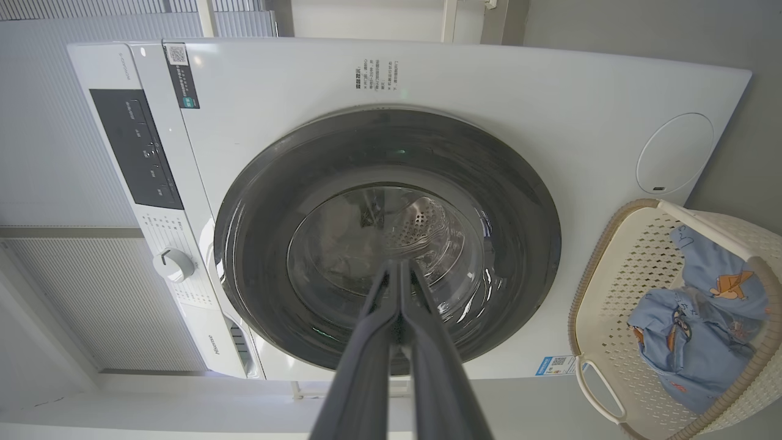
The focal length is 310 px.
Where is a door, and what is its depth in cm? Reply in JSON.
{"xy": [257, 244], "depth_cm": 38.5}
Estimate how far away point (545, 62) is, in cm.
30.9
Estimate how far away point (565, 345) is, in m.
0.548
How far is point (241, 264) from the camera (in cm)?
39.2
